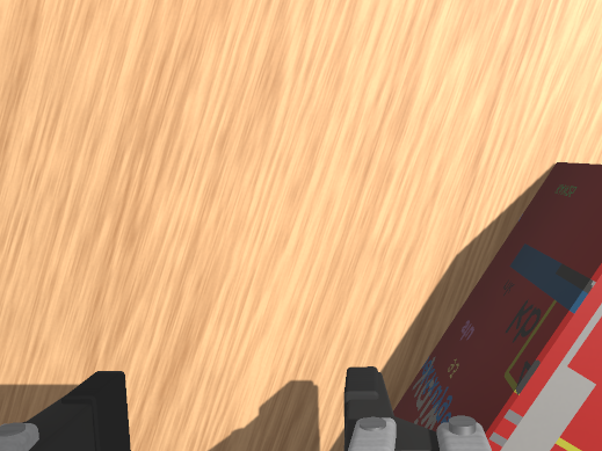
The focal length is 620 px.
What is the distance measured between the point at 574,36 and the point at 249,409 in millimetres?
134

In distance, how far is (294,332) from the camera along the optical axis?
0.17m

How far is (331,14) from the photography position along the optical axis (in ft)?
0.53

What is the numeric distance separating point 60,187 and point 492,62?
0.12m

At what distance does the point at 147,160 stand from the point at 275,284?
4.7 centimetres

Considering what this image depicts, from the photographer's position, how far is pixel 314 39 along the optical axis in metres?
0.16

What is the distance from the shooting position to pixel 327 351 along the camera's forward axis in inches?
6.78

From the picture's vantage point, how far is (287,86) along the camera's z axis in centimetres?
16.5

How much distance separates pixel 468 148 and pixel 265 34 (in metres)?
0.06

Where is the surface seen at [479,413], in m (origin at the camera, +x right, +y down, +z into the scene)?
(0.035, 0.037, 0.117)

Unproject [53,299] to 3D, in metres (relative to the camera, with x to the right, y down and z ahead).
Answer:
(-0.067, 0.020, 0.177)

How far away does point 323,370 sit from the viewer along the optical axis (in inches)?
6.81

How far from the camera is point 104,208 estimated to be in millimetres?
173

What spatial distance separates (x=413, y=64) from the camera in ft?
0.53

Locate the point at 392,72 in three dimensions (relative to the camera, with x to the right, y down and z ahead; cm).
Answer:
(2.4, -4.0, 16.2)

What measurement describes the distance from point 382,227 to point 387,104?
1.28 inches

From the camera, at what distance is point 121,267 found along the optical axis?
17.4 centimetres
